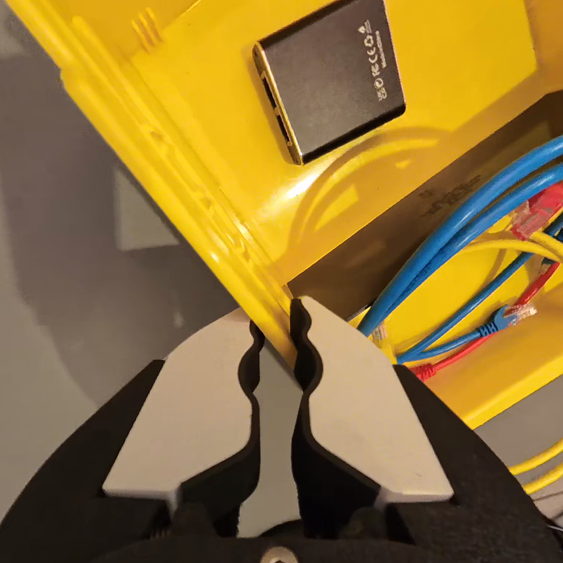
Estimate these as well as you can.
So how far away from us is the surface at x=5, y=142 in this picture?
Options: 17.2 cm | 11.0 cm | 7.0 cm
17.2 cm
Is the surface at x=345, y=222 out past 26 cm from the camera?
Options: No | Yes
No
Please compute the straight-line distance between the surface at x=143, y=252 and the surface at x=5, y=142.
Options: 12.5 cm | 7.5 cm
7.5 cm
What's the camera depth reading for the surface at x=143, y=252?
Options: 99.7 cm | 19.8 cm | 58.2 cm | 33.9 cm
19.8 cm
